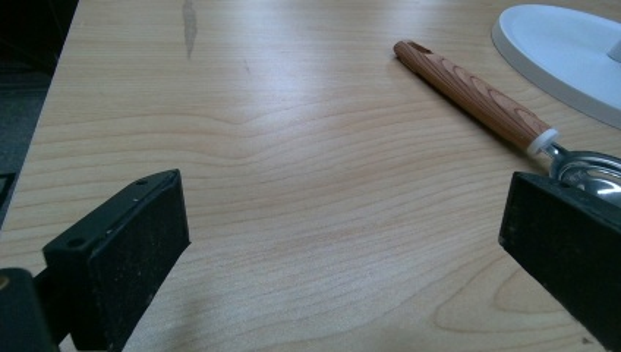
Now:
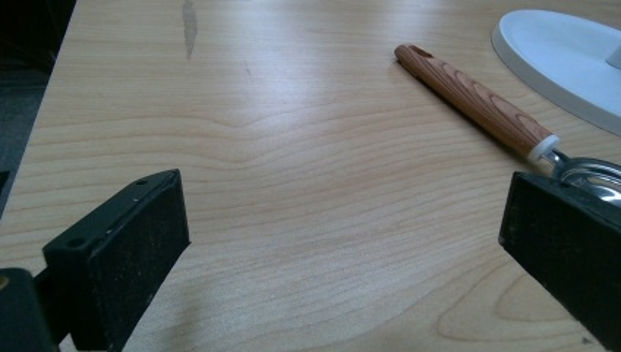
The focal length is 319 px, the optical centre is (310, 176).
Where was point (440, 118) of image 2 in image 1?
[439, 113]
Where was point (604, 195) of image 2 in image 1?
[603, 188]
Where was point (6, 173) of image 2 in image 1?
[12, 175]
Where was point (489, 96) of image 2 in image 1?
[488, 90]
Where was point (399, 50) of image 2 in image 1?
[397, 47]
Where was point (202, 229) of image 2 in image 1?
[202, 224]
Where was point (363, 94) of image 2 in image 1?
[362, 90]
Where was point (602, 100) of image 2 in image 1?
[603, 94]
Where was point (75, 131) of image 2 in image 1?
[77, 129]
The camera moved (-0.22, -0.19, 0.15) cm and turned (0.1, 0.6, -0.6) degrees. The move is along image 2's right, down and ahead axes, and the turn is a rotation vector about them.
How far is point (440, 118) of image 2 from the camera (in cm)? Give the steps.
In image 1: (439, 113)
Lens distortion: small
Without the rotation = (439, 113) rotated by (-0.1, -0.6, 0.6) degrees = (436, 115)
Parallax in x = 436 - 440 = -4 px, too small to triangulate
Depth ~ 20.0 cm
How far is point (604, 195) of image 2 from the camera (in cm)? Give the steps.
In image 1: (603, 188)
Lens distortion: small
Without the rotation = (603, 188) rotated by (-0.1, -0.6, 0.6) degrees = (597, 191)
Parallax in x = 597 - 604 = -7 px, too small to triangulate
Depth ~ 15.8 cm
